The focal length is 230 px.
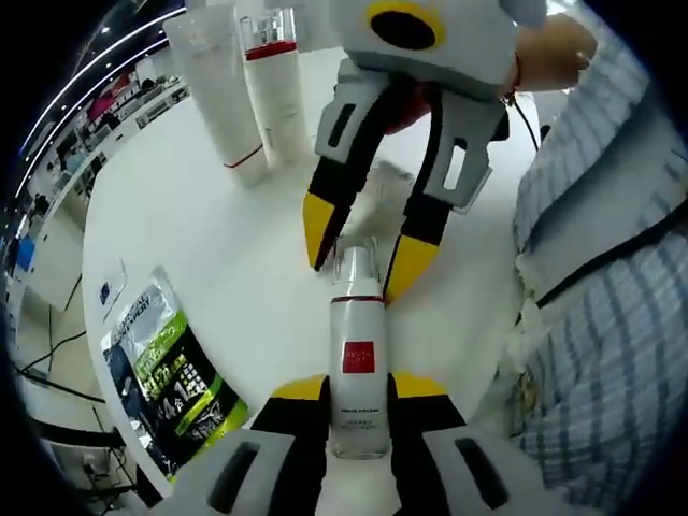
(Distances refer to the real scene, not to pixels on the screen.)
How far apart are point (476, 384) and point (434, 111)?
15.9cm

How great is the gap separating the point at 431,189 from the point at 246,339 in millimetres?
137

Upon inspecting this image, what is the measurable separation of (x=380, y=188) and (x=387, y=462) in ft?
0.619

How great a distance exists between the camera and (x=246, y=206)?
182 millimetres

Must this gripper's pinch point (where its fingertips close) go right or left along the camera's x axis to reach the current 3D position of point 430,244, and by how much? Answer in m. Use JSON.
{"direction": "right", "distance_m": 0.041}

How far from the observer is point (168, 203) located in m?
0.193

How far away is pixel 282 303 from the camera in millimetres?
141

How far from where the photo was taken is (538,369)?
8.4 cm

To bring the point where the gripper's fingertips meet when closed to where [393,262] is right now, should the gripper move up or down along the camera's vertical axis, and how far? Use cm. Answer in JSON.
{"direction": "up", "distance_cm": 5.5}

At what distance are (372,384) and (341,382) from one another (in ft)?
0.047

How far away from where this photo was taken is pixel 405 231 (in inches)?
4.33

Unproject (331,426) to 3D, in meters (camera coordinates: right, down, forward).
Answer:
(-0.011, 0.072, 0.087)

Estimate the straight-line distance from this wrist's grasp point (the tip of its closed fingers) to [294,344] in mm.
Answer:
35

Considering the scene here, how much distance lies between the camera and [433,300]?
0.143 metres

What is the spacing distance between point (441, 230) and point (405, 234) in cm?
1.8

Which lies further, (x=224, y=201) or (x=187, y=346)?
(x=224, y=201)

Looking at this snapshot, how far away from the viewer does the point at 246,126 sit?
0.145m

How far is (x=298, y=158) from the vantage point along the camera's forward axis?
212mm

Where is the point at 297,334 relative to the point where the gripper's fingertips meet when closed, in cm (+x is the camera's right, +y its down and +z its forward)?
(-3.2, -1.2, 0.7)

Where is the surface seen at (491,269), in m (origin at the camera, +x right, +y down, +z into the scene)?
(0.107, -0.002, 0.154)

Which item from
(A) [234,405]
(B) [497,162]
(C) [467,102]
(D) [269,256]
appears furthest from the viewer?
(B) [497,162]

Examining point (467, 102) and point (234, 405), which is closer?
point (467, 102)

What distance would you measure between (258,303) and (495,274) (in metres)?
0.174

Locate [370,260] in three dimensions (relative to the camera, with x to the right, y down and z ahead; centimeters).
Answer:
(0.9, -0.6, 12.6)

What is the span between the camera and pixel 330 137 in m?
0.105

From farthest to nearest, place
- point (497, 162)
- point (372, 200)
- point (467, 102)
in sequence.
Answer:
point (497, 162), point (372, 200), point (467, 102)

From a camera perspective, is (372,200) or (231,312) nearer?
(231,312)
